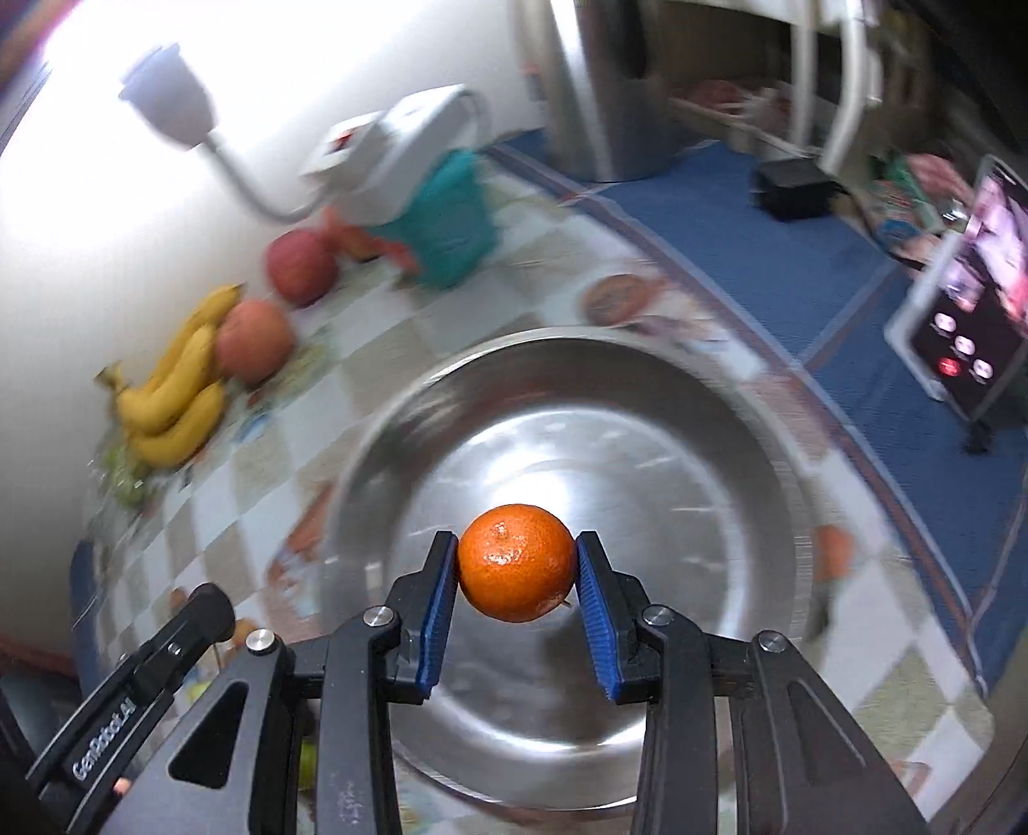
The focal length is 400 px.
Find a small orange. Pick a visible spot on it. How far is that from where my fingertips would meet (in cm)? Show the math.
Where the fingertips would meet: pixel (515, 550), depth ~ 12.9 cm
Small orange: pixel (515, 555), depth ~ 9.9 cm
Ahead = object depth - fingertip depth = 9.9 - 12.9 = -3.0 cm
Right of the fingertips ~ 0.0 cm
Down from the fingertips ~ -0.7 cm
Total distance = sqrt(ahead**2 + right**2 + down**2) = sqrt((-3.0)**2 + 0.0**2 + (-0.7)**2) = 3.1 cm
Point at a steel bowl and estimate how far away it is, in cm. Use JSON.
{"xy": [619, 433], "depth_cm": 19.8}
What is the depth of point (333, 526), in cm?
18.9
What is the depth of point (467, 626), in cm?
18.2
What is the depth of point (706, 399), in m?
0.166
